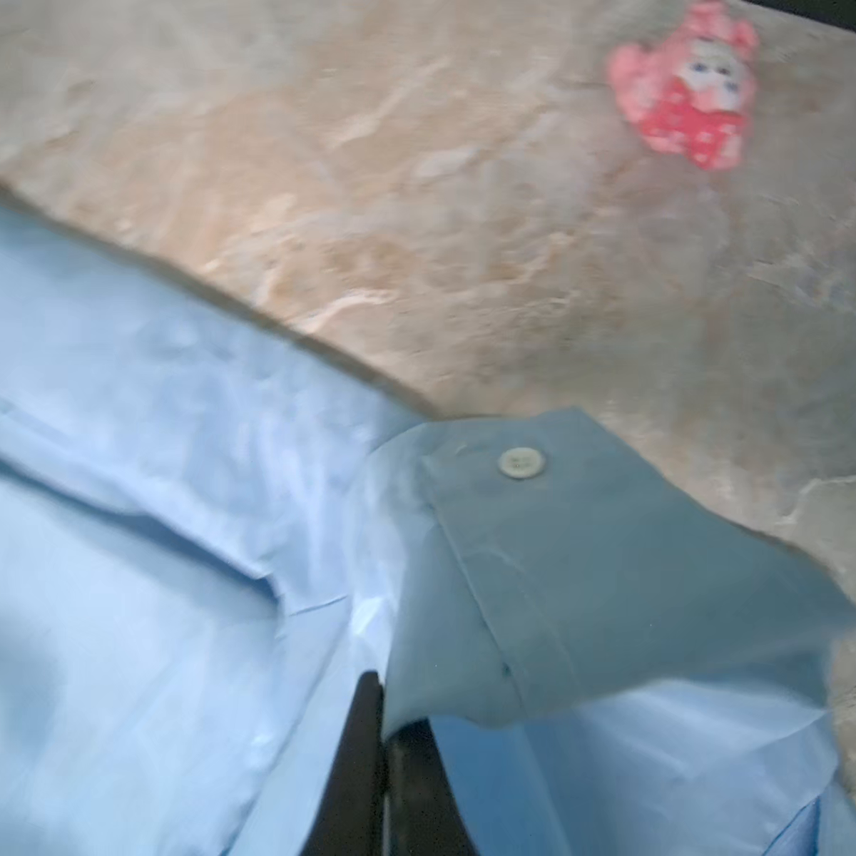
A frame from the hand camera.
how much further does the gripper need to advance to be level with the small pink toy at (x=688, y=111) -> 6.9 in.
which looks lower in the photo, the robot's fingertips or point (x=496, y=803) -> Point (x=496, y=803).
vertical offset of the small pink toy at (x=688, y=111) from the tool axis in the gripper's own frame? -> Up 4.2 in.
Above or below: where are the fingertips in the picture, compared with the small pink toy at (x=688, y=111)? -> Below.
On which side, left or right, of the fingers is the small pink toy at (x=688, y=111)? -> Right.
